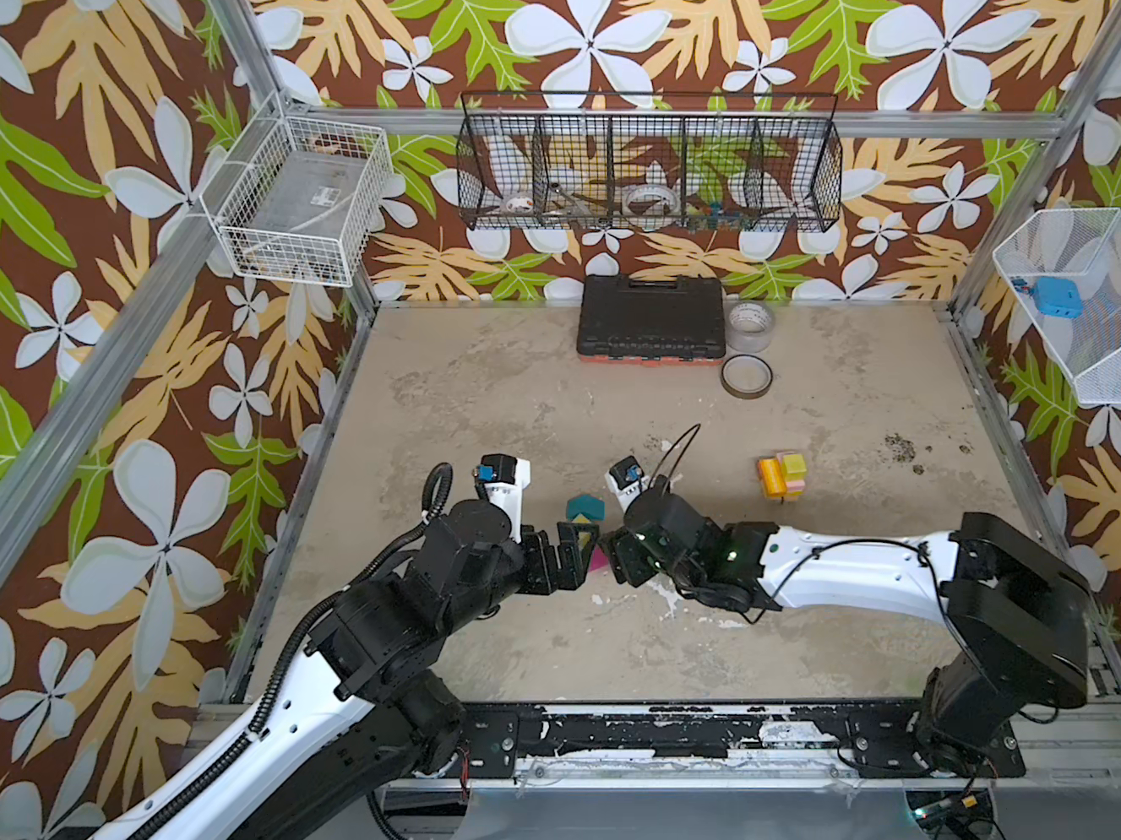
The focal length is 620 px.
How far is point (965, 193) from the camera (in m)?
1.070
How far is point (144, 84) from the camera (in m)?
0.693
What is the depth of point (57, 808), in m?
0.577
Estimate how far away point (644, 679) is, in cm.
81.1
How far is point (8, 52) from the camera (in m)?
0.537
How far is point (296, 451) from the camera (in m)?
1.025
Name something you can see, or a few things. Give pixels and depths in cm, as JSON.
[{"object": "white tape roll", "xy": [647, 198], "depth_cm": 100.3}, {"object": "brown tape ring", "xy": [743, 376], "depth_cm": 110.6}, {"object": "blue object in basket", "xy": [1055, 297], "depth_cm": 87.7}, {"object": "white wire basket", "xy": [298, 200], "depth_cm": 87.1}, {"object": "black plastic tool case", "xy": [620, 318], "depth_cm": 115.5}, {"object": "clear glass jar", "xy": [748, 324], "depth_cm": 118.7}]
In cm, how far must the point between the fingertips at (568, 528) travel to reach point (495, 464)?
14.0
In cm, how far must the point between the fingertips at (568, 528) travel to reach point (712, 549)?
17.9
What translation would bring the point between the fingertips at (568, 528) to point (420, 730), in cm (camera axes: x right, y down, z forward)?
-14.3, 18.4, -9.4
